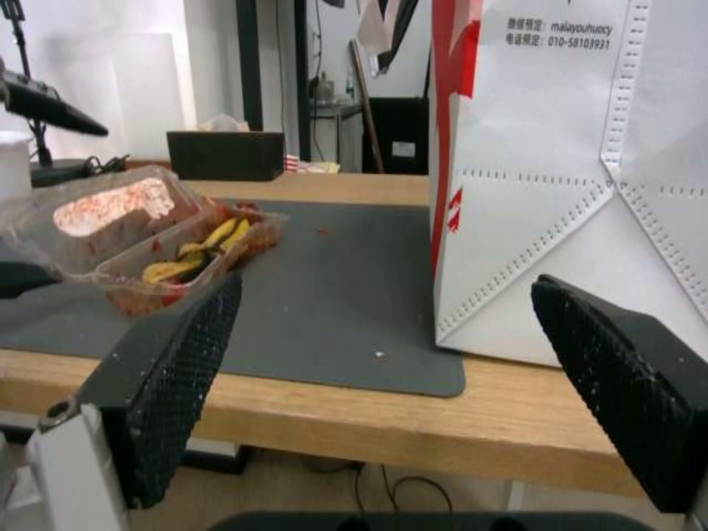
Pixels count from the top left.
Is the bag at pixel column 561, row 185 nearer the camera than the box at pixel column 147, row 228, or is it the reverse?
the bag
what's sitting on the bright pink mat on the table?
the mat is actually dark gray, and an open clear plastic container is sitting on it.
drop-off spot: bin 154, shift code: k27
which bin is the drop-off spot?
bin 154
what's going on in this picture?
a gripper's two black fingers are in front of a wooden table holding an open clear plastic container with food scraps and a big white and red bag.
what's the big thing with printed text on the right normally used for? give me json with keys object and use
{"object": "paper bag", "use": "carrying food or other goods"}
